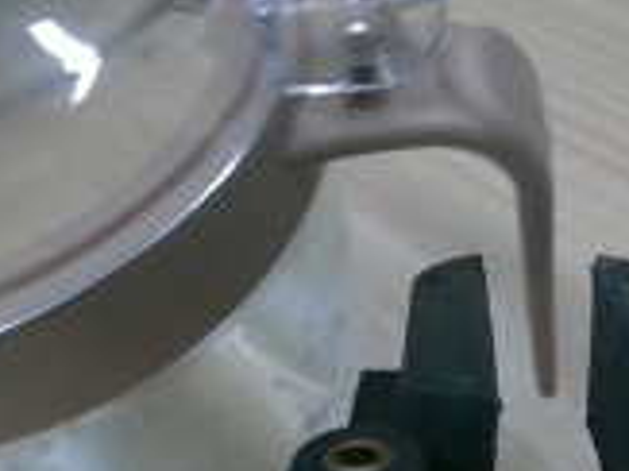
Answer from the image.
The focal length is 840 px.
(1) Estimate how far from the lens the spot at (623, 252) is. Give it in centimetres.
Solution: around 17.7 centimeters
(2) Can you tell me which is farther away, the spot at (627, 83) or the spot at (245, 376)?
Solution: the spot at (627, 83)
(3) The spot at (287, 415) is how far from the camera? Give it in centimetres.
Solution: around 16.8 centimeters
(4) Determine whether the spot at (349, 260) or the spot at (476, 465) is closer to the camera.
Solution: the spot at (476, 465)
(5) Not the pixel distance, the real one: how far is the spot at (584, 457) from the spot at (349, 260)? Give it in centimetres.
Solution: around 6.7 centimeters
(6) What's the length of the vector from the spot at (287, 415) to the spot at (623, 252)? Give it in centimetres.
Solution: around 8.0 centimeters
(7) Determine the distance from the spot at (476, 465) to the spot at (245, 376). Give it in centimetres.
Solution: around 10.7 centimeters
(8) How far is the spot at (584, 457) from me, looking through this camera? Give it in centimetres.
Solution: around 15.0 centimeters
